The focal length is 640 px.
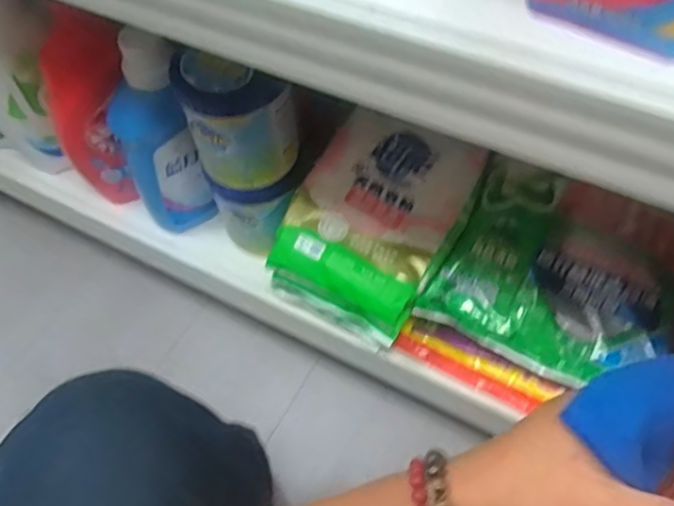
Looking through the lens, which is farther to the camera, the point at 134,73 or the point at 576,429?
the point at 134,73

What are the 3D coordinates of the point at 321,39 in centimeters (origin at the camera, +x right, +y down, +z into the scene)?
(-0.9, -13.4, 40.3)

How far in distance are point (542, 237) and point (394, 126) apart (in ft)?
0.655

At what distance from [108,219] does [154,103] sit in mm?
281

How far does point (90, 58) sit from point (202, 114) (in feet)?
0.615

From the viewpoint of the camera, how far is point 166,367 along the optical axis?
3.169ft

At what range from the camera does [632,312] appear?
631 millimetres

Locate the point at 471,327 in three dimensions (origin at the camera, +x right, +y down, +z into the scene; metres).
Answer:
(0.137, 0.075, 0.659)

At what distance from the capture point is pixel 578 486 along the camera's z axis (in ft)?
0.938

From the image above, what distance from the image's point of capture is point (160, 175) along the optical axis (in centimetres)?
75.5

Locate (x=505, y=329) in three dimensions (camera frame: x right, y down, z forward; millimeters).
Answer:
(170, 77, 652)

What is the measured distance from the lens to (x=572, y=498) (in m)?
0.286

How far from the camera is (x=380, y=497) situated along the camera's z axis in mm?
318

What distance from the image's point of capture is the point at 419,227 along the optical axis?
69.0 centimetres

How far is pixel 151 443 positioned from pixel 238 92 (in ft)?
1.104

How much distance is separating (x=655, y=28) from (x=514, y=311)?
1.196 ft

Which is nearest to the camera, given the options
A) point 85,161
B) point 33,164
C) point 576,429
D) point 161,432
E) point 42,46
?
point 576,429

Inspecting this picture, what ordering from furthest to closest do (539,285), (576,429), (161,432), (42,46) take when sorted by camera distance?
(42,46) → (539,285) → (161,432) → (576,429)

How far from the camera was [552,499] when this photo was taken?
28.8cm

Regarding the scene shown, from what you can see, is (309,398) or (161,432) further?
(309,398)

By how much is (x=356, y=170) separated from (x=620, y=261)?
287 mm

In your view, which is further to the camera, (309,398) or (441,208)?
(309,398)

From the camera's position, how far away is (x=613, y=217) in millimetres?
657
